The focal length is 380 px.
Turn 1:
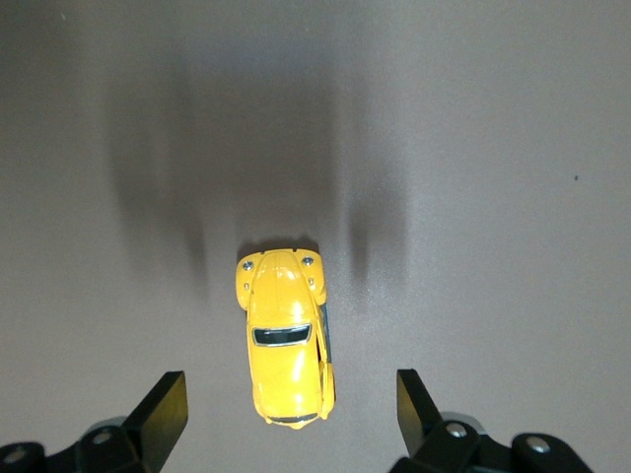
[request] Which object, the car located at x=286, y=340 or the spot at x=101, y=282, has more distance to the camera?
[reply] spot at x=101, y=282
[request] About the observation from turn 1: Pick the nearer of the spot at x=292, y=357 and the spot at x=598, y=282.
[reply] spot at x=292, y=357
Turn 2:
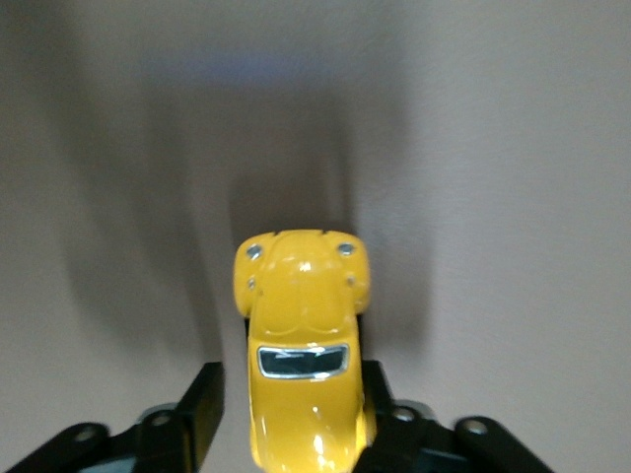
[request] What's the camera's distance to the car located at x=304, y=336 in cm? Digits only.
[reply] 12.0
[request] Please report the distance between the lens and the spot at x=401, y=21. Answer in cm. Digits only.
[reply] 12.6
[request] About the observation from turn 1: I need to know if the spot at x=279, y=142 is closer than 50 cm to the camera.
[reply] Yep
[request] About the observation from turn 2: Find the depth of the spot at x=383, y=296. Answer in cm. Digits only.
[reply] 15.2
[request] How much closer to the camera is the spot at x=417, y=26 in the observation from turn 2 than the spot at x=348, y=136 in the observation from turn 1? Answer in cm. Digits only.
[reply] 7.1
